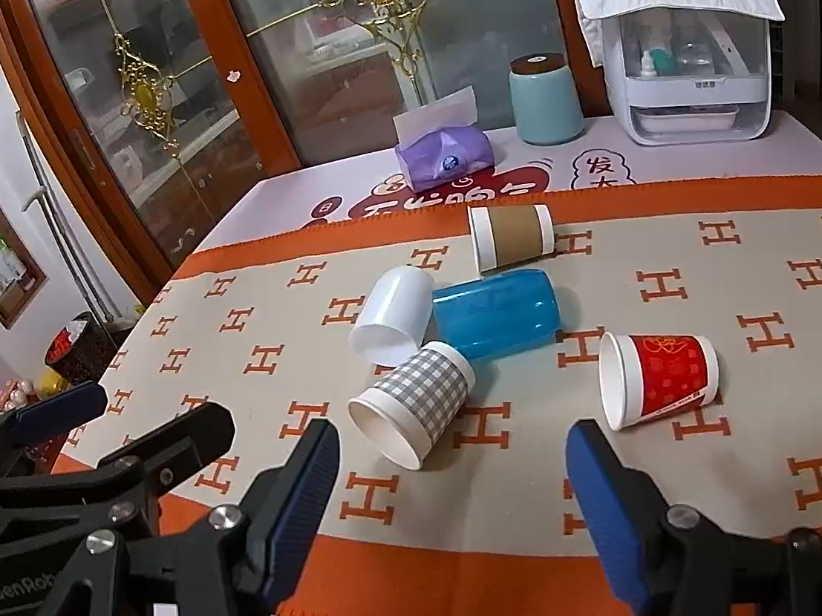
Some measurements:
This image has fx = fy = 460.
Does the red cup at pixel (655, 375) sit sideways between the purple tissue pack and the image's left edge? no
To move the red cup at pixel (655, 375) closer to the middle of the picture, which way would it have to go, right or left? left
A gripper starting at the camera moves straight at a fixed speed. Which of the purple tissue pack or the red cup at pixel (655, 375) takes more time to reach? the purple tissue pack
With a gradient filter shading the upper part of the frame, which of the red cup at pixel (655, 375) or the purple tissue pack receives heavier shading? the purple tissue pack
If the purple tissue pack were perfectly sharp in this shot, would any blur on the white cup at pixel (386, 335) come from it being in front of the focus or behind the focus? in front of the focus
